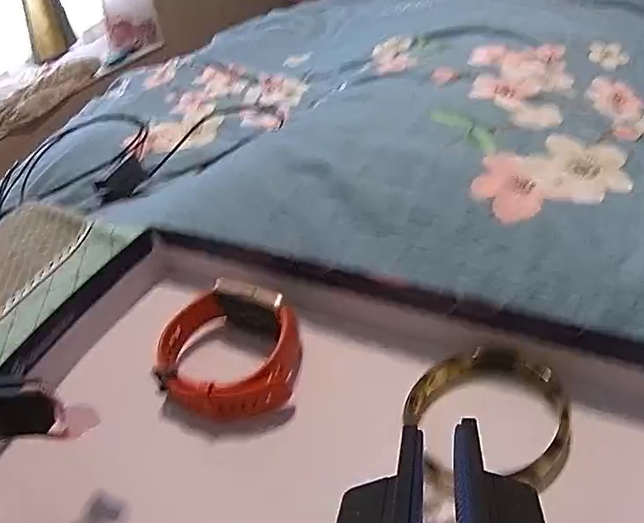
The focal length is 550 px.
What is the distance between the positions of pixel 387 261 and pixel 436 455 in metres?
0.247

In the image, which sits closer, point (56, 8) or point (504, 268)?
point (504, 268)

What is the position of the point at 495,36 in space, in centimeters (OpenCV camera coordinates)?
(23.3, -32.7, 70.2)

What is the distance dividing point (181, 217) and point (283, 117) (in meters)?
0.344

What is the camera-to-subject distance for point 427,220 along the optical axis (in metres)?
0.422

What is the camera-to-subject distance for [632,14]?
882 millimetres

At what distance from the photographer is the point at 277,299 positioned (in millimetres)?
238

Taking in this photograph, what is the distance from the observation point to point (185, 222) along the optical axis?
504mm

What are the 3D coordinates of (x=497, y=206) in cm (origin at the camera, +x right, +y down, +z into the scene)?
(13.4, -4.4, 40.3)

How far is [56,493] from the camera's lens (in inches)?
8.20

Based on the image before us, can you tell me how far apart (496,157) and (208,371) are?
31.7cm

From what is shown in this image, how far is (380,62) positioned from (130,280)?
545 mm

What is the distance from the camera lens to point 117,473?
0.211 meters

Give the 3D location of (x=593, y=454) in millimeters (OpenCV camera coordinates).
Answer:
(95, 69, 168)

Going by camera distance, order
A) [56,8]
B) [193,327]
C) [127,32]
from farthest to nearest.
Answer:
[127,32] → [56,8] → [193,327]

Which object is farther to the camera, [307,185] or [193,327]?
[307,185]

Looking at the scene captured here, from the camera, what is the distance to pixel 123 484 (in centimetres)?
20.5

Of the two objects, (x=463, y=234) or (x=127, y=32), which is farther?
(x=127, y=32)

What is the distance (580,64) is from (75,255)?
2.076ft

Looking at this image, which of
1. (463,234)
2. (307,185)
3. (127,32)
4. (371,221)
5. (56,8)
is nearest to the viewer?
(463,234)

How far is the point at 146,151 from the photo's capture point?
30.05 inches

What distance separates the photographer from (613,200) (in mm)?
395

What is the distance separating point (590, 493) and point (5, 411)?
20.6 cm
